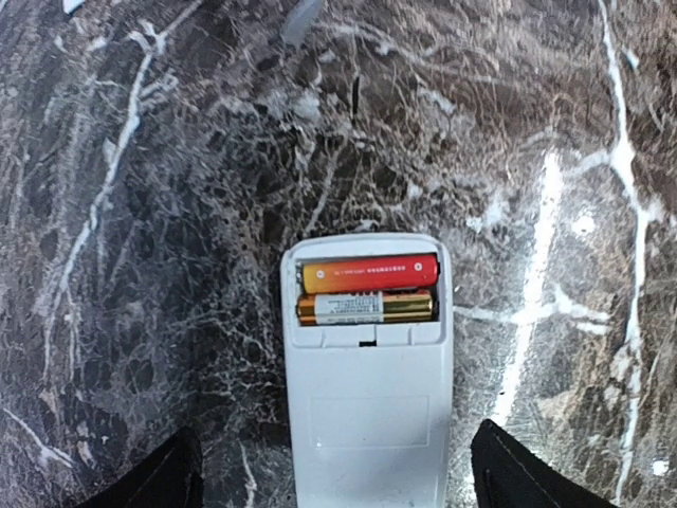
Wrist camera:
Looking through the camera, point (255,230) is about 5 in away.
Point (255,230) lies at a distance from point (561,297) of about 5 in.
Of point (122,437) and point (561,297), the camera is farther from point (122,437).
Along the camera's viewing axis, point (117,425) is 5 in out.
